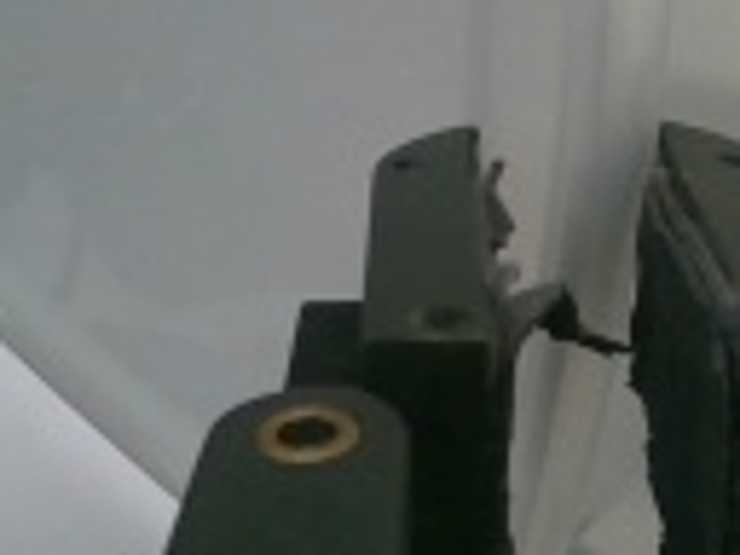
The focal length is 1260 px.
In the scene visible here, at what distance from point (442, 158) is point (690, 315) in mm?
27

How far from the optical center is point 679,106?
0.375 ft

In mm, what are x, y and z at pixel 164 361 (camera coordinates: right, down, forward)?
(-30, 12, 190)

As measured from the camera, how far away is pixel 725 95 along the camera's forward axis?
12.2cm

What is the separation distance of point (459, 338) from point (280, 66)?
80 millimetres

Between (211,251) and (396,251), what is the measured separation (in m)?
0.091

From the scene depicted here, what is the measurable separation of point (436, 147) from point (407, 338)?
3.4 cm

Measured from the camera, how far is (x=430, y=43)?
4.76 inches

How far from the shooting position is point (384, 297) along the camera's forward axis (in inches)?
3.10

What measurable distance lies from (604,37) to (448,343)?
37 mm

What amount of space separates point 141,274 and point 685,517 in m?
0.116

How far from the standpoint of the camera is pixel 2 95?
0.189 metres

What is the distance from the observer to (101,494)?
417 mm

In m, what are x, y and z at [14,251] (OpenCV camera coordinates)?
(-0.056, -0.005, 0.204)

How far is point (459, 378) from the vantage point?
2.92 inches

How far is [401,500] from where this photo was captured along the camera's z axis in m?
0.064

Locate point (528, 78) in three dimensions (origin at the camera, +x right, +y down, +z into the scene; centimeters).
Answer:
(1.4, -1.7, 10.8)

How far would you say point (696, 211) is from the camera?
90mm
